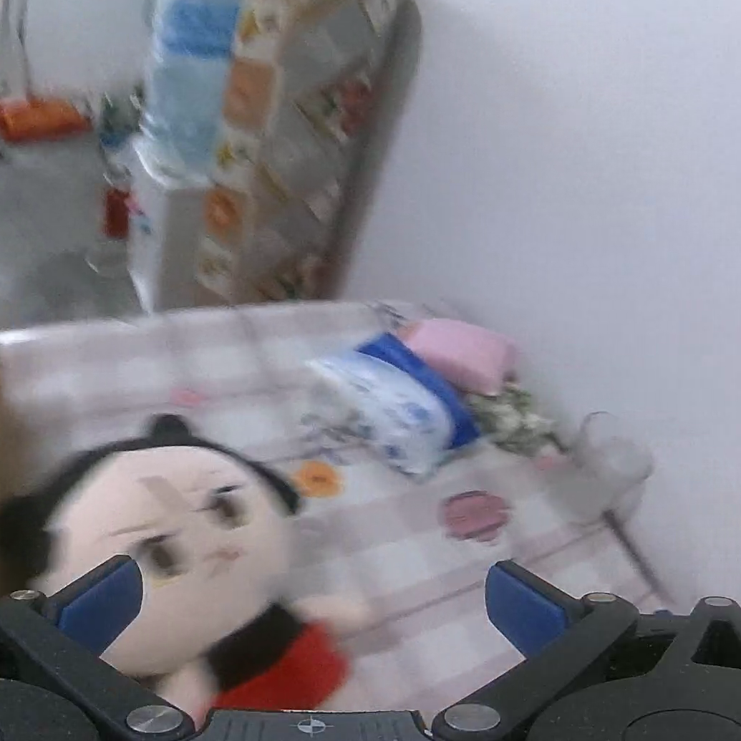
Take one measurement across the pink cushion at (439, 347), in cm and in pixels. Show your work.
True size ≈ 12.1 cm
Endpoints: (398, 334), (515, 373)
Size in pixels = √((515 − 398)² + (373 − 334)²) = 123 px
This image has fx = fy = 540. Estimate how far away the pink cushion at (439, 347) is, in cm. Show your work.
Distance from the camera = focal length × true size / size in pixels = 540 × 12.1 / 123 = 53.1 cm
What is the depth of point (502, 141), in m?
0.495
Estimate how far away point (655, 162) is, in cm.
34.7
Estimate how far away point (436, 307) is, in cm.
59.1
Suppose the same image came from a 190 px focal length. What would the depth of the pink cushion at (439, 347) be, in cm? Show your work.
Distance from the camera = focal length × true size / size in pixels = 190 × 12.1 / 123 = 18.7 cm
